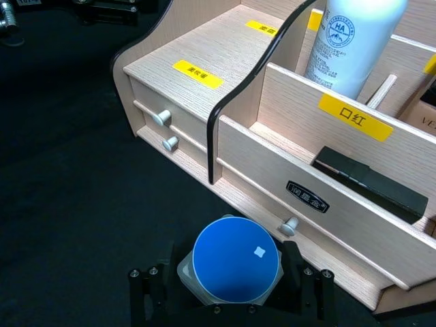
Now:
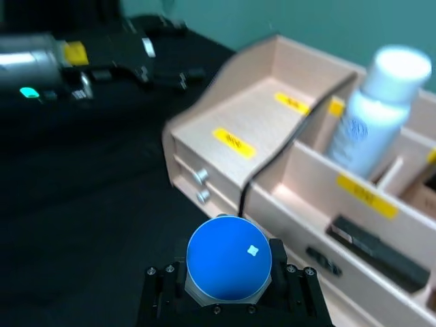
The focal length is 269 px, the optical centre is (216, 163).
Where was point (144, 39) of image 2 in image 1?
out of view
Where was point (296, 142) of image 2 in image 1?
[269, 64]
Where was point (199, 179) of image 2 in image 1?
[161, 120]
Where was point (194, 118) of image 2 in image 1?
[150, 50]
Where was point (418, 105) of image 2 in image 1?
[413, 10]
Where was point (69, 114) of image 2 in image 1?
[11, 68]
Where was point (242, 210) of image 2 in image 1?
[211, 149]
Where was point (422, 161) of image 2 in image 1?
[418, 74]
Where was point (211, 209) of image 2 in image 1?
[181, 158]
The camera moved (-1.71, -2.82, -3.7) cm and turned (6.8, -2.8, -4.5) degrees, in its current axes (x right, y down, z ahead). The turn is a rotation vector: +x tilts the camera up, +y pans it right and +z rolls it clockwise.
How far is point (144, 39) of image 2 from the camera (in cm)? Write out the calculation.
Match in image 1: out of view, so can't triangulate
Depth ~ 30.0 cm
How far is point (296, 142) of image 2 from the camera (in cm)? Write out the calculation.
Match in image 1: (269, 64)
Lens distortion: small
With the camera's turn undone = (269, 64) rotated by (-6.8, 2.8, 4.5) degrees = (287, 103)
Disparity in y = 103 - 142 = -39 px
Pixels from centre = 103 - 163 = -60 px
Depth = (focal length * move down - pixels from centre * move ahead) / disparity = (269 * (-2.82) - (-60) * (-3.7)) / (-39) = (-758.58 - 222) / (-39) = -980.58 / (-39) = 25.1 cm
